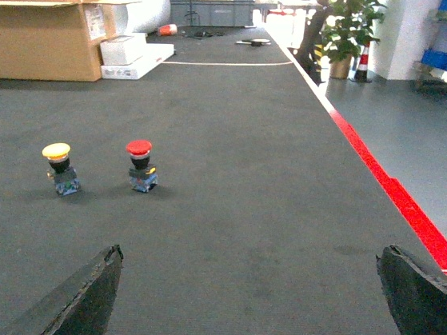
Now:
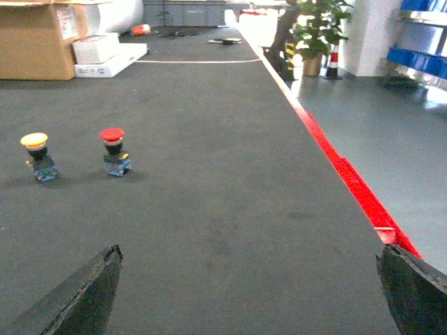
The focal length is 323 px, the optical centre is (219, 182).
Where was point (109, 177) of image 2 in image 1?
[135, 193]
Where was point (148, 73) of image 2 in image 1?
[175, 76]
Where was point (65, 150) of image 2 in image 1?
[89, 159]
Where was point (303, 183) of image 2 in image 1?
[350, 208]
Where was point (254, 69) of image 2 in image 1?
[286, 72]
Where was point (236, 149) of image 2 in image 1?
[271, 164]
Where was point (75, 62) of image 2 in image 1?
[102, 63]
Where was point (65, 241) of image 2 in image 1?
hidden
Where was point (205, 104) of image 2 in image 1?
[236, 110]
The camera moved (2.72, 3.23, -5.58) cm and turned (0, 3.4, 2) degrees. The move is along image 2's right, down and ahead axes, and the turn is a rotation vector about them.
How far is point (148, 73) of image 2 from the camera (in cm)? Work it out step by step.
Match in image 1: (175, 76)
Lens distortion: small
Without the rotation = (175, 76) rotated by (0, -3.4, -2) degrees = (152, 77)
Parallax in x = 152 - 148 = 4 px, too small to triangulate
Depth by eye: about 127.2 cm
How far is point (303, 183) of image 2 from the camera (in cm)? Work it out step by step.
Match in image 1: (350, 208)
Lens distortion: small
Without the rotation = (350, 208) rotated by (0, -3.4, -2) degrees = (329, 203)
Parallax in x = 329 - 303 = 26 px
Pixels from centre = 329 - 219 = 110 px
Depth = (focal length * move right - pixels from centre * move ahead) / parallax = (323 * 2.72 - 110 * (-5.58)) / 26 = (878.56 - (-613.8)) / 26 = 1492.36 / 26 = 57.4 cm
